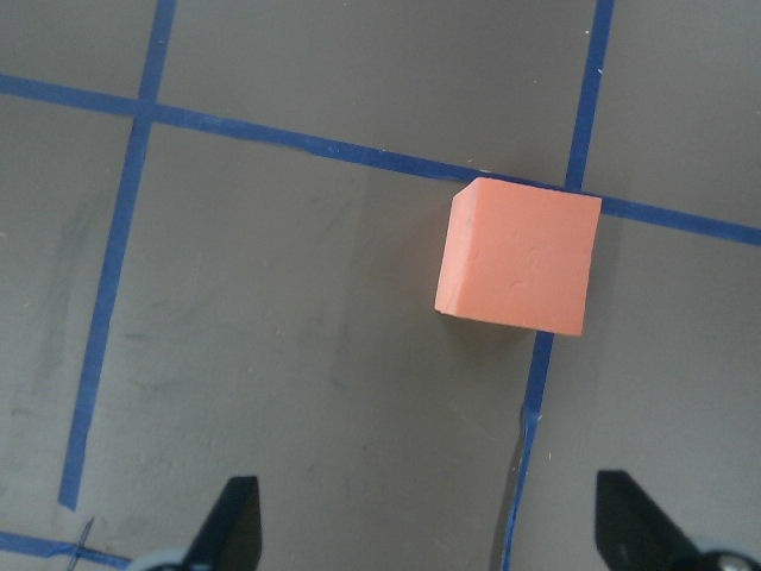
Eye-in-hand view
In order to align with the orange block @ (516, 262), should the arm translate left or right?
Right
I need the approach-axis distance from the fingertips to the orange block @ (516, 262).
9.1 cm
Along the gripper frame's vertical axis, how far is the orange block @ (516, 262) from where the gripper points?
6.0 cm up
